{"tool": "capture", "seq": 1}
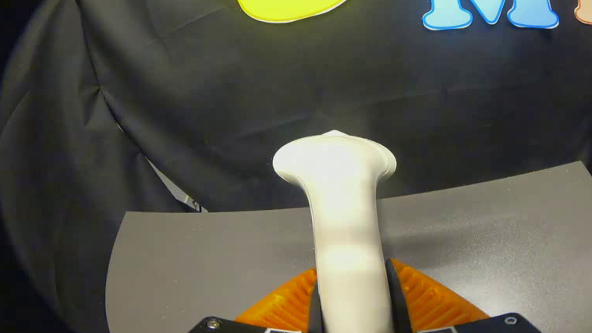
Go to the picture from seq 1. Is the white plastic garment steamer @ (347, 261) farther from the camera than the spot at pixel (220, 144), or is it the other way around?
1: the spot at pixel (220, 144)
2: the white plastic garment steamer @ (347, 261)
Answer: 1
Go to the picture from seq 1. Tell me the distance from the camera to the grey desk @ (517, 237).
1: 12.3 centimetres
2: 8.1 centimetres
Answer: 1
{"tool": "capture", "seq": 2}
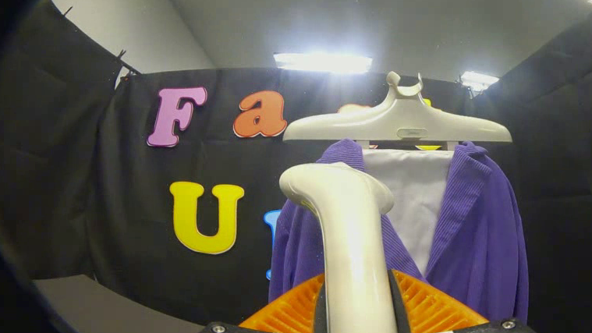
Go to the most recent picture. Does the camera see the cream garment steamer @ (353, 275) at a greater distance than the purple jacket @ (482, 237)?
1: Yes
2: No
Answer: 2
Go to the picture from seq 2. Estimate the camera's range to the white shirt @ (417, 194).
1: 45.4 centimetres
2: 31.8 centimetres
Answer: 2
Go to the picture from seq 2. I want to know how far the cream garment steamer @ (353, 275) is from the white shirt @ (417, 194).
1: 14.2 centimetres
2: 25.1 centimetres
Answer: 2
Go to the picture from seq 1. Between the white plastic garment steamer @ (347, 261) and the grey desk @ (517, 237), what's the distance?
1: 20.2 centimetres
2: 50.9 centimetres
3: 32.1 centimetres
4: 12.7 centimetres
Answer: 4
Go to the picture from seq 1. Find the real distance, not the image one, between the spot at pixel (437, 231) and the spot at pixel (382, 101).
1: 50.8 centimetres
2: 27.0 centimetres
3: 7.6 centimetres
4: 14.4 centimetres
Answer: 1
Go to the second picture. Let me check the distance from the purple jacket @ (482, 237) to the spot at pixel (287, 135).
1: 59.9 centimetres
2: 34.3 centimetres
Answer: 2
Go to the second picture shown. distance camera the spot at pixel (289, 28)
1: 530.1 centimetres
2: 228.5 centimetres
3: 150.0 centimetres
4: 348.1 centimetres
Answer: 2
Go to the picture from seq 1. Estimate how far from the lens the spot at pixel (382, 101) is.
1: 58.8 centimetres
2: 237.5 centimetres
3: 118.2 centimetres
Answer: 1
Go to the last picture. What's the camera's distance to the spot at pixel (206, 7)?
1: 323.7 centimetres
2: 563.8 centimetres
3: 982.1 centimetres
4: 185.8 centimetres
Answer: 4
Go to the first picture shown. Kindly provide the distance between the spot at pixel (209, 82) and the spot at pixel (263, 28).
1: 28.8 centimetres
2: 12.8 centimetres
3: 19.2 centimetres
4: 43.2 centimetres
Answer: 3
